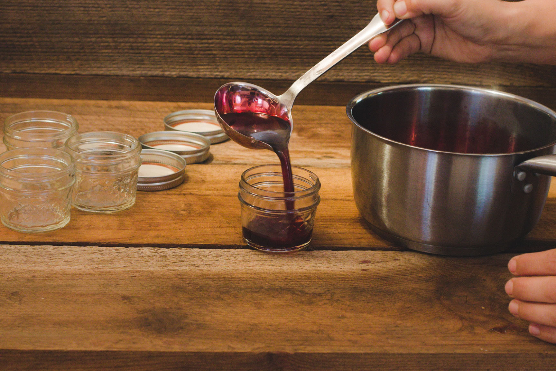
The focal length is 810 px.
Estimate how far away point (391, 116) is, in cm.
75.6
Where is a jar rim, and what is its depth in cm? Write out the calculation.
Pixel: (277, 193)
Edge pixels: (239, 181), (320, 185)
Span in the image = √((320 - 239)² + (185 - 181)²) = 81 px
True span ≈ 6.6 cm
Depth = focal length · true span / span in the image = 810 · 6.6 / 81 = 66.0 cm
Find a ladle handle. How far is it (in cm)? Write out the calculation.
Pixel: (336, 57)
Edge pixels: (280, 100), (400, 19)
Span in the image = √((400 - 280)² + (100 - 19)²) = 145 px
True span ≈ 12.9 cm
Depth = focal length · true span / span in the image = 810 · 12.9 / 145 = 72.1 cm
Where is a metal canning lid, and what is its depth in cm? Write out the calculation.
Pixel: (178, 144)
Edge pixels: (139, 137), (208, 149)
Span in the image = √((208 - 139)² + (149 - 137)²) = 70 px
True span ≈ 7.5 cm
Depth = focal length · true span / span in the image = 810 · 7.5 / 70 = 86.8 cm
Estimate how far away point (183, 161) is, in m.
0.786
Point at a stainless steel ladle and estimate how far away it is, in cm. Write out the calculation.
Pixel: (286, 100)
Edge pixels: (220, 126), (401, 20)
Span in the image = √((401 - 220)² + (126 - 20)²) = 210 px
True span ≈ 18.6 cm
Depth = focal length · true span / span in the image = 810 · 18.6 / 210 = 71.7 cm
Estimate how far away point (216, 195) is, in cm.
75.5
